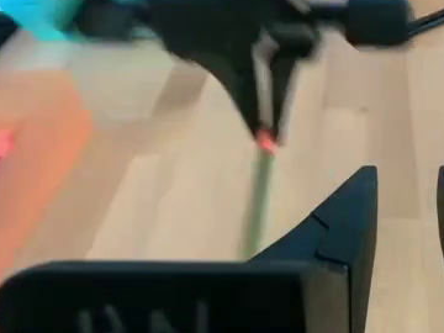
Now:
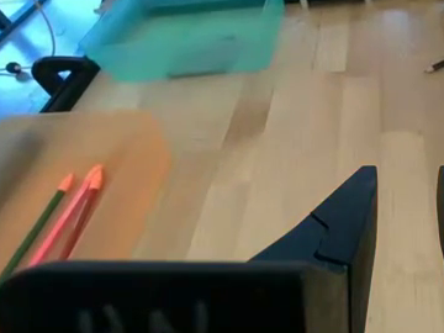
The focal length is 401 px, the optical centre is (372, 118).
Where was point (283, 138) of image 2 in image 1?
[218, 110]
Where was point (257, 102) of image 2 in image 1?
[194, 70]
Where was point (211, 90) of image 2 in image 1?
[145, 55]
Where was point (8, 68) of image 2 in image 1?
out of view
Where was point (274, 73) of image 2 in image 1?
hidden
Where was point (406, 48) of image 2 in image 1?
hidden
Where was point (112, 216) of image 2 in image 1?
[18, 187]
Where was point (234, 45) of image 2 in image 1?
hidden
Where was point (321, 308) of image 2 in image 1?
on the gripper
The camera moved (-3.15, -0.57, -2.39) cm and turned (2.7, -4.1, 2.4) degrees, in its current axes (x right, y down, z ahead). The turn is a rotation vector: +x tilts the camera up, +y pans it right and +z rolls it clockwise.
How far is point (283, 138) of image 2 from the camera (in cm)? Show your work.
In image 1: (218, 110)
Lens distortion: small
Corrected for the turn = (218, 110) rotated by (-2.7, 4.1, -2.4) degrees = (250, 135)
Parallax in x = 250 − 283 = -33 px
Pixels from centre = 250 − 372 = -122 px
Depth = (focal length × move right − pixels from centre × move ahead) ÷ parallax = (401 × (-3.15) − (-122) × (-2.39)) ÷ (-33) = (-1263.15 − 291.58) ÷ (-33) = -1554.73 ÷ (-33) = 47.1 cm
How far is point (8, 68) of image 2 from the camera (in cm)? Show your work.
In image 1: out of view, so can't triangulate
Depth by eye ≈ 233.0 cm
